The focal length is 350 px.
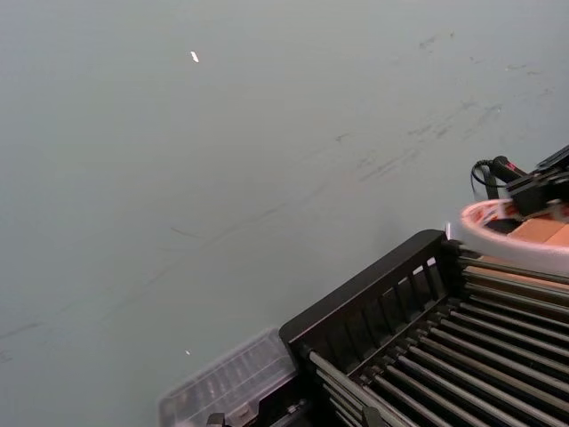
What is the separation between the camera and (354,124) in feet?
1.508

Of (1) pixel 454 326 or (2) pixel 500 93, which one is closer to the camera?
(1) pixel 454 326

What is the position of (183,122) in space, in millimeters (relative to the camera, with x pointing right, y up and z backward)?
(-110, 97, -372)

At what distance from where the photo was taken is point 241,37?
38.3cm

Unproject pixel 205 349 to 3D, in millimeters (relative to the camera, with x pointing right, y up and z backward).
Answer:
(-97, -161, -418)

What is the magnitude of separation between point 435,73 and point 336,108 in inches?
7.01

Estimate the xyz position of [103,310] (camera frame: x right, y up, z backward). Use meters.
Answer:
(-0.193, -0.102, -0.367)

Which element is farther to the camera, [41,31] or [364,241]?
[364,241]

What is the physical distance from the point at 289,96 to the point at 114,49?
18.8 cm

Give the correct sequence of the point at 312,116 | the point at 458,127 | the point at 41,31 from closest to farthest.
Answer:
the point at 41,31, the point at 312,116, the point at 458,127

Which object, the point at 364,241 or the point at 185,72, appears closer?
the point at 185,72

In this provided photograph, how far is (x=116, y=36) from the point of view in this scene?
33.7 centimetres

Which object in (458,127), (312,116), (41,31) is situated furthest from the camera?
(458,127)

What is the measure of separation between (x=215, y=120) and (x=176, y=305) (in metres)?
0.210

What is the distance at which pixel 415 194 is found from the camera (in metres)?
0.524

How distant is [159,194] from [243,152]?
0.103 meters

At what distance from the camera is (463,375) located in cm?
30.2

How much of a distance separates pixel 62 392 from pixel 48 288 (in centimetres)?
11.5

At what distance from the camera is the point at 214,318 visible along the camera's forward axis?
416 millimetres

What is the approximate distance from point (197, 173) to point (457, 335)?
32.3cm

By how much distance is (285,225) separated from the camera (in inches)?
17.20

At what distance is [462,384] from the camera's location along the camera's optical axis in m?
0.302

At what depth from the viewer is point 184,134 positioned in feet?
1.229
